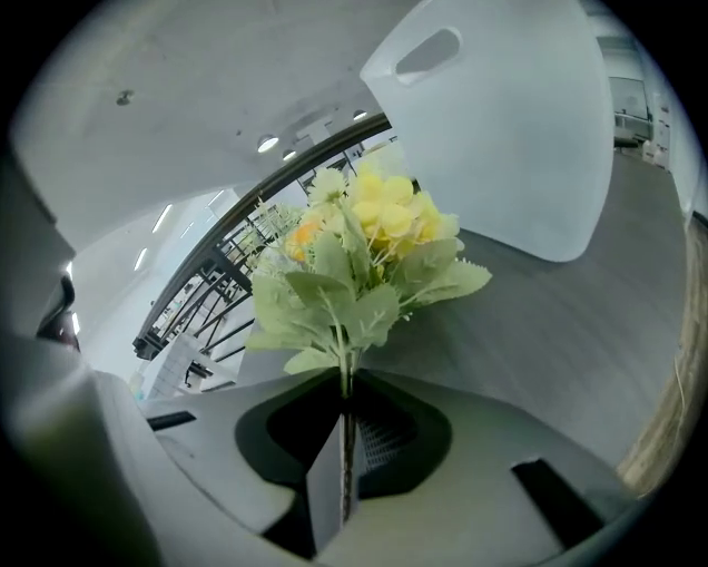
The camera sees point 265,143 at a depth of 2.44 m.
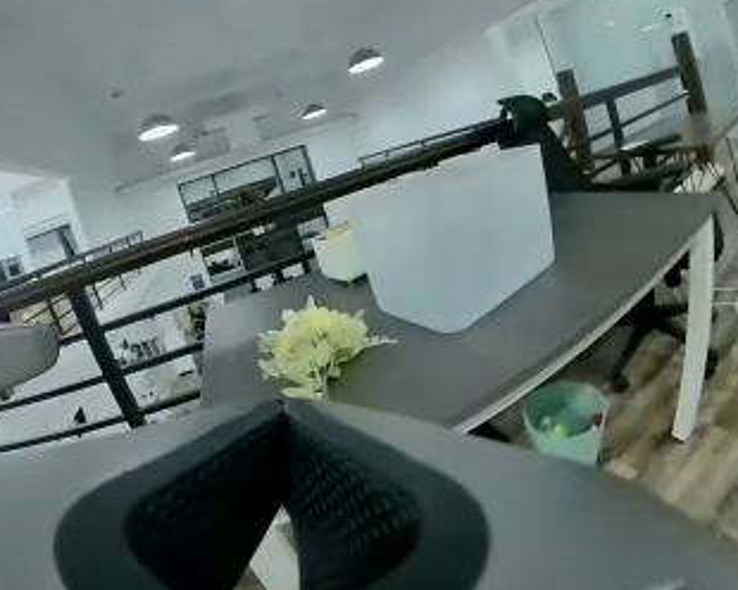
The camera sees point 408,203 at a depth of 0.52 m.
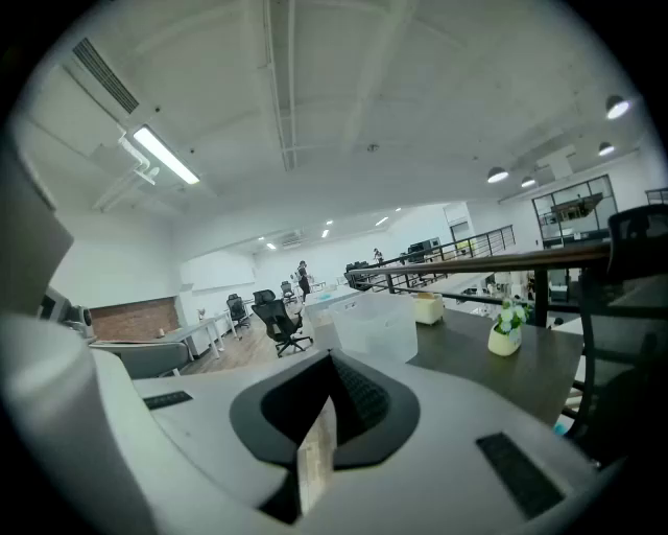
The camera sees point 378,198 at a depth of 3.01 m.
